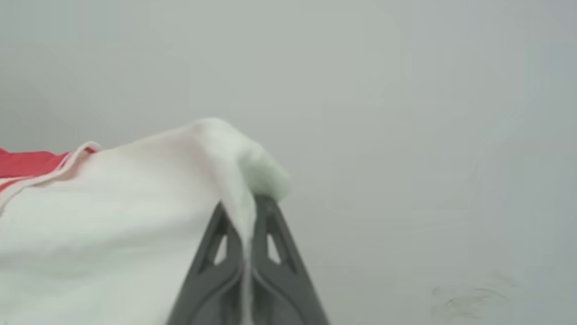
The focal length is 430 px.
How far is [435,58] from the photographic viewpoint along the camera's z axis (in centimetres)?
45.2

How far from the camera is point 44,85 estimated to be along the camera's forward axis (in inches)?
19.28

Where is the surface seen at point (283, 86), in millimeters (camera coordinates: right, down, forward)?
(-6, -83, 472)

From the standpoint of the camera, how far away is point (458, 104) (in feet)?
1.529

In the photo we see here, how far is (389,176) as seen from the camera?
0.500m

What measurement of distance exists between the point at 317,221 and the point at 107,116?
0.285m

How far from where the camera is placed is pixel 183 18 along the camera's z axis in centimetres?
45.4

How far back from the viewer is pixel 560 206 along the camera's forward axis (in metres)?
0.497

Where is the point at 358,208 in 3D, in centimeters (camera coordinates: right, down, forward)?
(8.3, 5.5, 51.5)

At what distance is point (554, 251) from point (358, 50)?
1.079 feet

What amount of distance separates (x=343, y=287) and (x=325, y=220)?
0.100 m

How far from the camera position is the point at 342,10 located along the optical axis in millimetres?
441

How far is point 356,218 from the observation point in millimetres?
520

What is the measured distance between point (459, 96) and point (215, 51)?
0.855 ft

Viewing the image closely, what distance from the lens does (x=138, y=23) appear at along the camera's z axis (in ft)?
1.504

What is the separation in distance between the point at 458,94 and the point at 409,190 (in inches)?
4.57

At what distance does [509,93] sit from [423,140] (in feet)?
0.308

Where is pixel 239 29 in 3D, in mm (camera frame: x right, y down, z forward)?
(-52, -141, 454)
